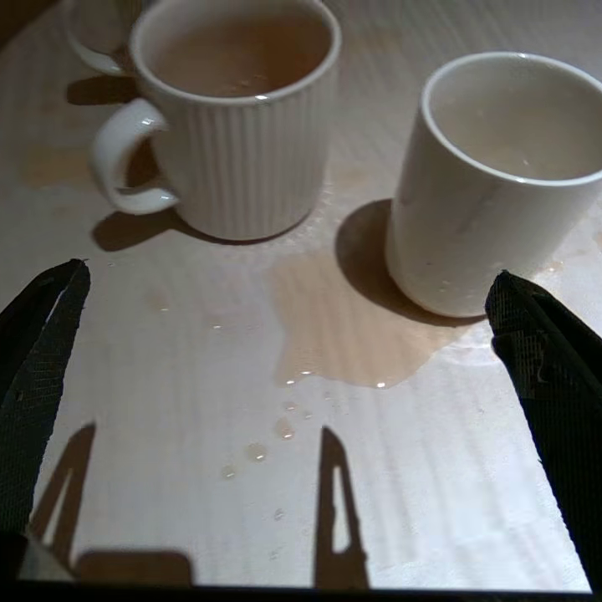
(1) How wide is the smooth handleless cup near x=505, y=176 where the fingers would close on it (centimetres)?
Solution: Side to side, the width of the smooth handleless cup near x=505, y=176 is about 7.9 cm.
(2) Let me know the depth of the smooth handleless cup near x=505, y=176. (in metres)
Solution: The camera sees the smooth handleless cup near x=505, y=176 at a depth of 0.195 m.
